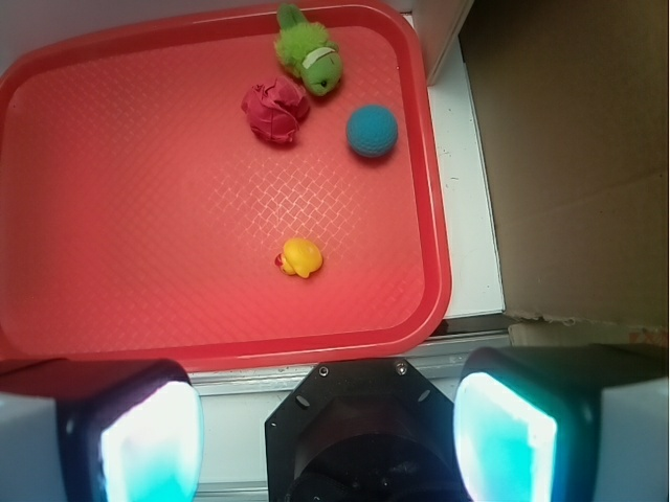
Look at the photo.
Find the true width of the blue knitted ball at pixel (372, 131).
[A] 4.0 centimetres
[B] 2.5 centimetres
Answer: A
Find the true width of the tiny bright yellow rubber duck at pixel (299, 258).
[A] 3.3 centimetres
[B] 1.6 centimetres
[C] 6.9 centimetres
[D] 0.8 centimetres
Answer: A
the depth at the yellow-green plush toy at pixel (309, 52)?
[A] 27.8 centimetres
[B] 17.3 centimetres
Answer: A
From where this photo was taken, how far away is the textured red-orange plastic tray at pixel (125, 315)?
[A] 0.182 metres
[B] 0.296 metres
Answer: B
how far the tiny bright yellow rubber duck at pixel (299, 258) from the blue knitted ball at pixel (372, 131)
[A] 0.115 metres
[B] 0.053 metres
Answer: A
